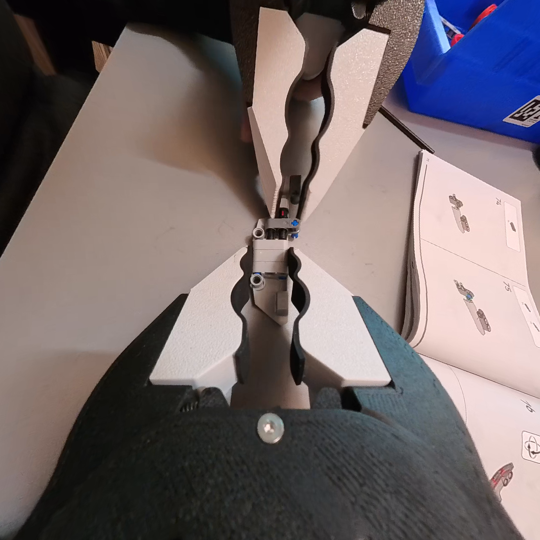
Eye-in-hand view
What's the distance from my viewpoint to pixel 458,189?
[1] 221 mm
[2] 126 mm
1
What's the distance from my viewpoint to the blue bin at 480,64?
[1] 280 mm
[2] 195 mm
2
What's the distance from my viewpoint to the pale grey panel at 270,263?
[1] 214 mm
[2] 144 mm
2
